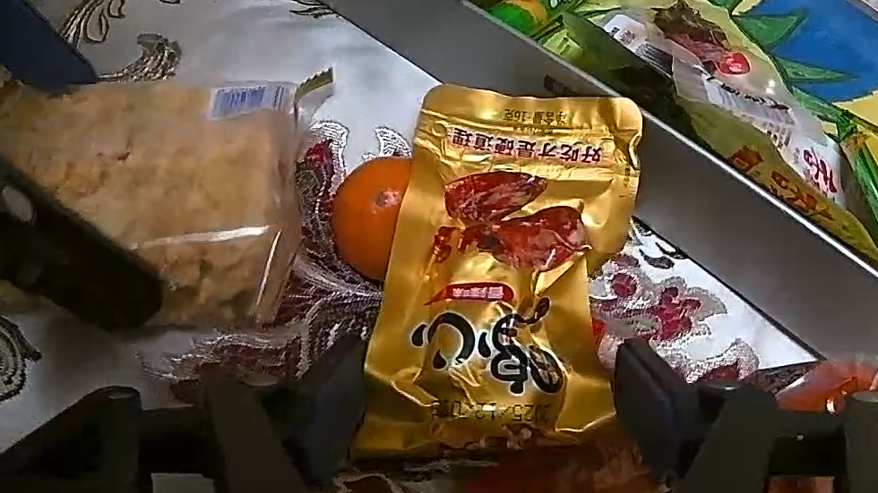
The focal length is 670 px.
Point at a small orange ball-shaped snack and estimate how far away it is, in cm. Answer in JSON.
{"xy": [367, 198], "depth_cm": 17.3}
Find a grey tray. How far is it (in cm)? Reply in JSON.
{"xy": [815, 291], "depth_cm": 16.9}
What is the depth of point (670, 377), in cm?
10.6
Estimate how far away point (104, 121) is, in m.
0.157
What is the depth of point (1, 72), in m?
0.171
